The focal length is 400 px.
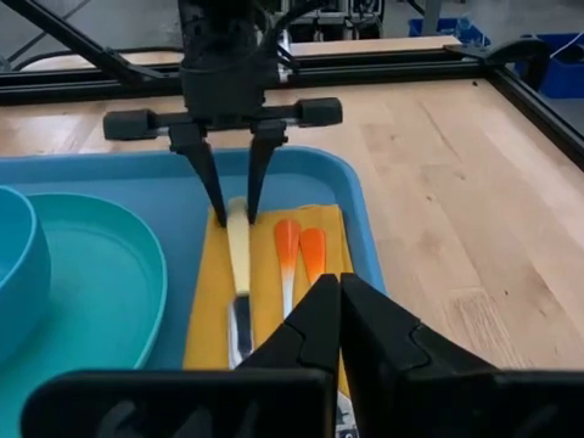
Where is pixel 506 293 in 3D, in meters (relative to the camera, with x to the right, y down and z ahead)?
(0.159, 0.055, 0.287)

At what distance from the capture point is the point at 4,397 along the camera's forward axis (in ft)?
0.79

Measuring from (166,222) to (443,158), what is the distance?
0.949 ft

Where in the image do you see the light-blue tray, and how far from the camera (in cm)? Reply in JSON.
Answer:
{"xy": [138, 170], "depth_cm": 40.0}

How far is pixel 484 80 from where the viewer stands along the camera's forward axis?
0.55 meters

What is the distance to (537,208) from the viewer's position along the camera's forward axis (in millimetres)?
353

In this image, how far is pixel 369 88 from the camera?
1.798 ft

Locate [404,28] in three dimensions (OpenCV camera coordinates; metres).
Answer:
(0.842, -1.424, 2.918)

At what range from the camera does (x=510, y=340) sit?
259 millimetres

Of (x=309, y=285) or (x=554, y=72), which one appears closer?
(x=309, y=285)

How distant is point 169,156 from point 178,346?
0.20 m

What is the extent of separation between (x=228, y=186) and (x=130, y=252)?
4.59 inches

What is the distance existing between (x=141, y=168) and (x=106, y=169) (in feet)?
0.12

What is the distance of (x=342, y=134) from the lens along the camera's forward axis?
45.9 centimetres

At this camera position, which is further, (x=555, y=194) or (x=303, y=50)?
(x=303, y=50)

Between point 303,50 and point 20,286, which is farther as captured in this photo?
point 303,50

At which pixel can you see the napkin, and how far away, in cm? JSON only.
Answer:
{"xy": [211, 303], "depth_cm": 28.3}

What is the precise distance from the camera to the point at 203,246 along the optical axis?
323 millimetres

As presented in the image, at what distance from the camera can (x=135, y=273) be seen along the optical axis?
0.30 m
